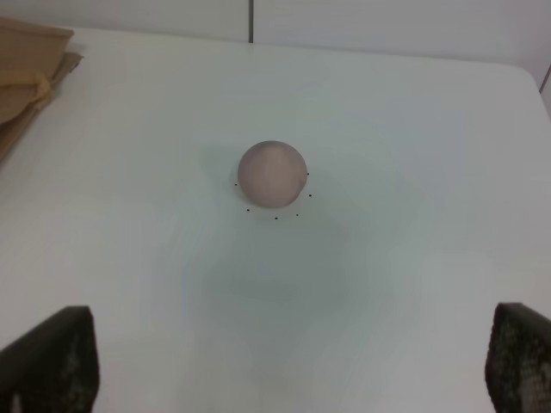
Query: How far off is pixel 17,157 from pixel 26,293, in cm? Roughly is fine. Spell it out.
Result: Eighteen centimetres
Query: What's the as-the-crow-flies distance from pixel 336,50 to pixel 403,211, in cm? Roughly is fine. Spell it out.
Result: Twenty-nine centimetres
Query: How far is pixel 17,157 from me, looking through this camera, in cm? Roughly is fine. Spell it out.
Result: Fifty-five centimetres
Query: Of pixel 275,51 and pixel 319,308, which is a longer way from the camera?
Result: Pixel 275,51
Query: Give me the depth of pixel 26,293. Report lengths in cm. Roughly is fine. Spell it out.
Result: Forty-four centimetres
